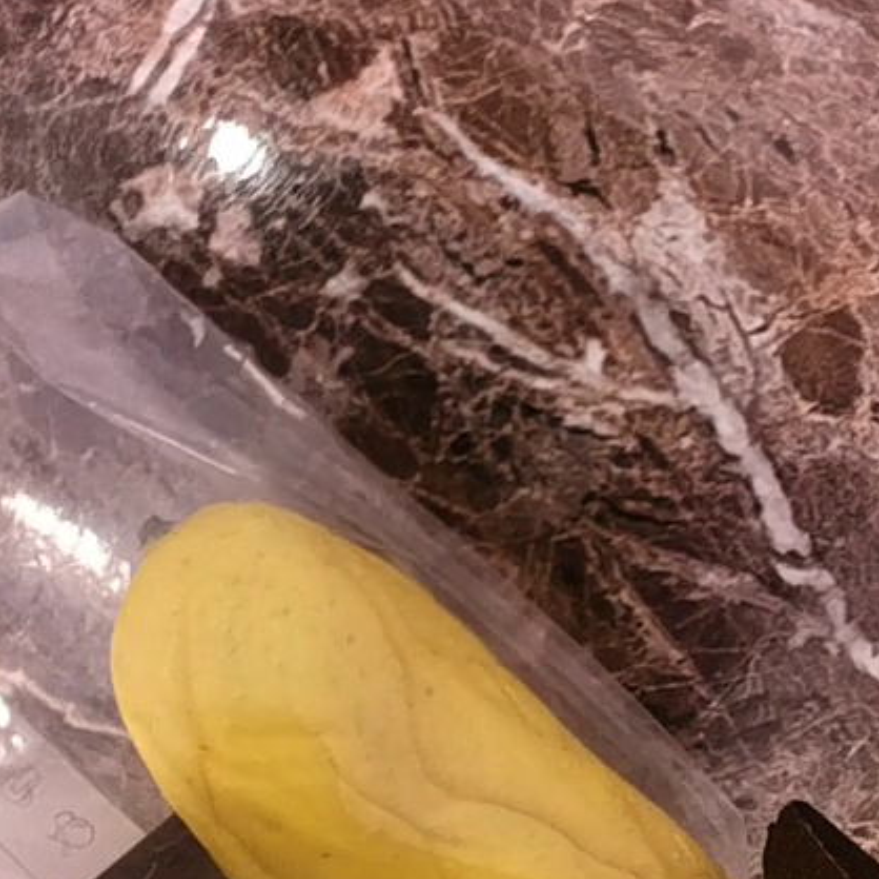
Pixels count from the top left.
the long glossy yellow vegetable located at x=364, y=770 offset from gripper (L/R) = Left by 0.6 in
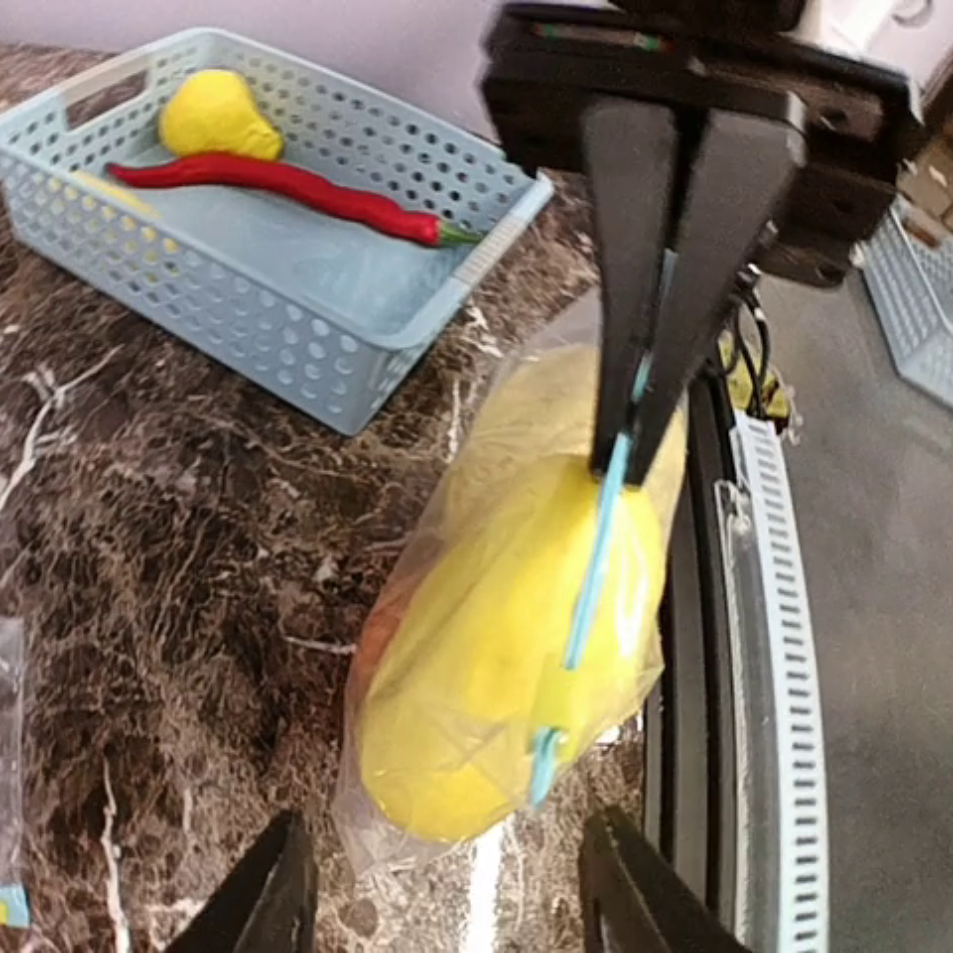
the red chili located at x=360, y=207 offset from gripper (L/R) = Left by 2.1 in
